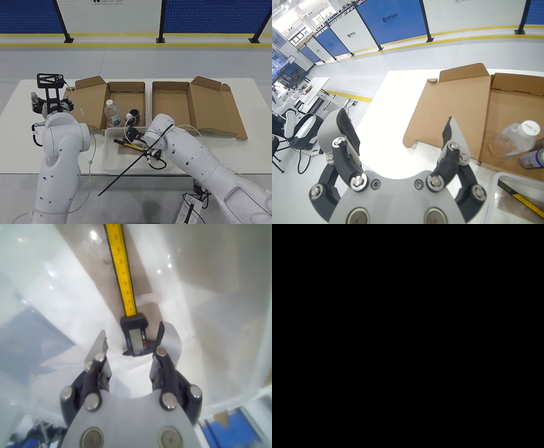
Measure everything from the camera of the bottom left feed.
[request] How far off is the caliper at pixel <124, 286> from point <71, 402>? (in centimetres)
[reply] about 10.7 centimeters
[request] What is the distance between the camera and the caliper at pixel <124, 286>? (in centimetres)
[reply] about 10.6 centimeters
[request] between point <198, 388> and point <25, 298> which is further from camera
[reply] point <25, 298>
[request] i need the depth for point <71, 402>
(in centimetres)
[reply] about 6.2 centimeters
